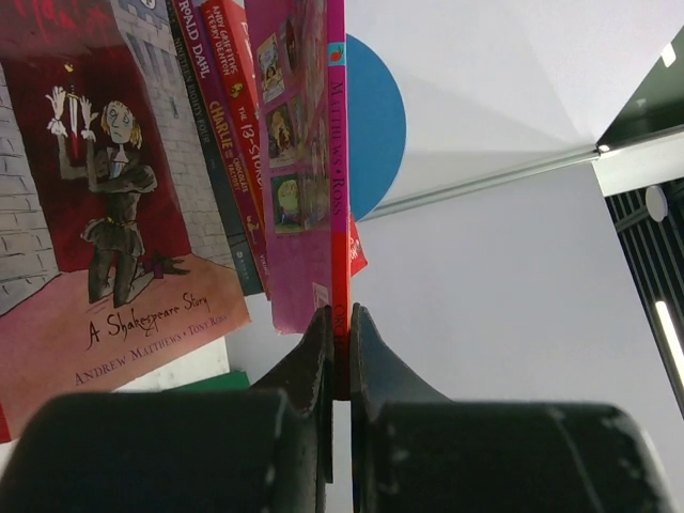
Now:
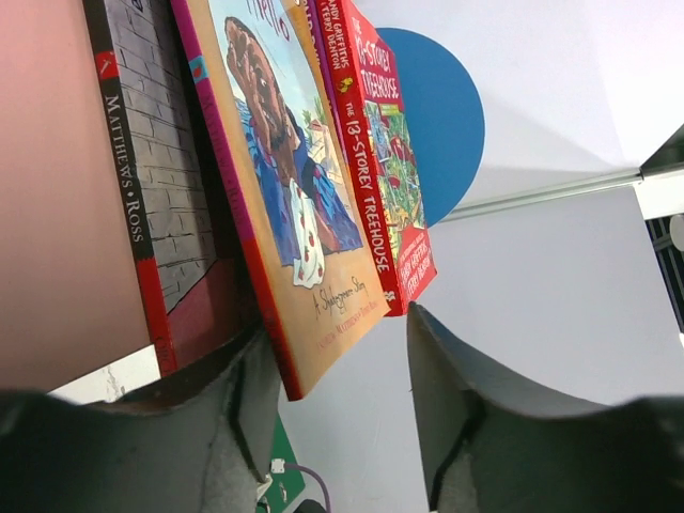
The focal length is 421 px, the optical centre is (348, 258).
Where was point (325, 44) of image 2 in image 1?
[213, 51]
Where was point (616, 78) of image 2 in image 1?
[551, 59]
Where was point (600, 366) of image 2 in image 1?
[564, 340]
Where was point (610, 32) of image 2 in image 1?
[535, 15]
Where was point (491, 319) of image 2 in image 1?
[458, 301]
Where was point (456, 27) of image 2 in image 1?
[380, 18]
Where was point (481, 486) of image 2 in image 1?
on the gripper
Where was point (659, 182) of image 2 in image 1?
[623, 156]
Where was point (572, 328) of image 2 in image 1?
[537, 305]
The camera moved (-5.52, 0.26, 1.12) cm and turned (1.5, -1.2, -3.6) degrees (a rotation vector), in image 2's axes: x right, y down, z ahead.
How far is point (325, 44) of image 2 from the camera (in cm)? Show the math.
Same point in image 1: (213, 51)
Lens distortion: small
Corrected for the turn = (213, 51) rotated by (-1.5, 1.2, 3.6) degrees = (237, 58)
Parallax in x = 237 - 325 = -88 px
Pixels from centre = 237 - 348 = -111 px
Depth = (focal length * move right - pixels from centre * move ahead) / parallax = (421 * (-5.52) - (-111) * 1.12) / (-88) = (-2323.92 - (-124.32)) / (-88) = -2199.6 / (-88) = 25.0 cm
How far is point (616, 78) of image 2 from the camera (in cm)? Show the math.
Same point in image 1: (551, 59)
Lens distortion: small
Corrected for the turn = (551, 59) rotated by (-1.5, 1.2, 3.6) degrees = (571, 84)
Parallax in x = 571 - 616 = -45 px
Pixels from centre = 571 - 348 = 223 px
Depth = (focal length * move right - pixels from centre * move ahead) / parallax = (421 * (-5.52) - 223 * 1.12) / (-45) = (-2323.92 - 249.76) / (-45) = -2573.68 / (-45) = 57.2 cm
